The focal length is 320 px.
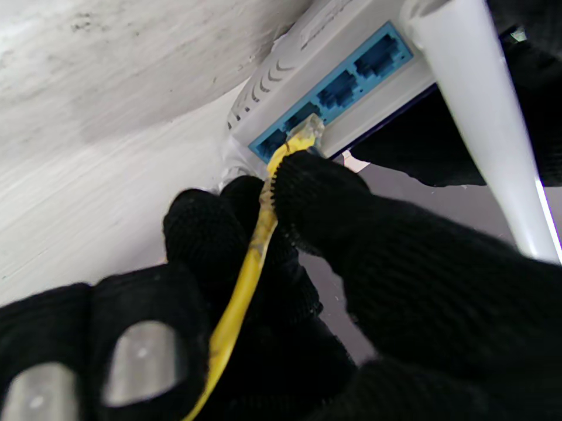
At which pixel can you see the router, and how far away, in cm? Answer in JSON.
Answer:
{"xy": [292, 76], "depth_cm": 12.8}

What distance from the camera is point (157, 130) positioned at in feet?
0.59

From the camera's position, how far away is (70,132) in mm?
131

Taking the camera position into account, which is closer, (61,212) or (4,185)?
(4,185)

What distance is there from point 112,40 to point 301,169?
8.4 centimetres

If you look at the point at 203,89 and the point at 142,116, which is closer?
the point at 142,116

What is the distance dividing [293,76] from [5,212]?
14.7 cm

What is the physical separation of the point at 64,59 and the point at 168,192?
0.596 feet

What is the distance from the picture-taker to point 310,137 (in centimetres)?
12.9

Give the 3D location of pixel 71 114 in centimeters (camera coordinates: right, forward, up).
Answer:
(-8.5, 12.3, 3.9)

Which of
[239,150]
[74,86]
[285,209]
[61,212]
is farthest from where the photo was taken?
[61,212]

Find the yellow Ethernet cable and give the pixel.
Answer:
(245, 281)

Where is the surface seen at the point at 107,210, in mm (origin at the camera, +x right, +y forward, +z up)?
(-125, 221, 0)

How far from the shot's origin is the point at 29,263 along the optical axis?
0.654 feet

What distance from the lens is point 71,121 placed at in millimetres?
127

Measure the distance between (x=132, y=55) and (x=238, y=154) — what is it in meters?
0.06

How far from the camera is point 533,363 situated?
1.88 inches

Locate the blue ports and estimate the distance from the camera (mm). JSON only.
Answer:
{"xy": [332, 93], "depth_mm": 130}

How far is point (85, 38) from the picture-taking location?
10.2 centimetres

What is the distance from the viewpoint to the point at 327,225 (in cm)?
7.8
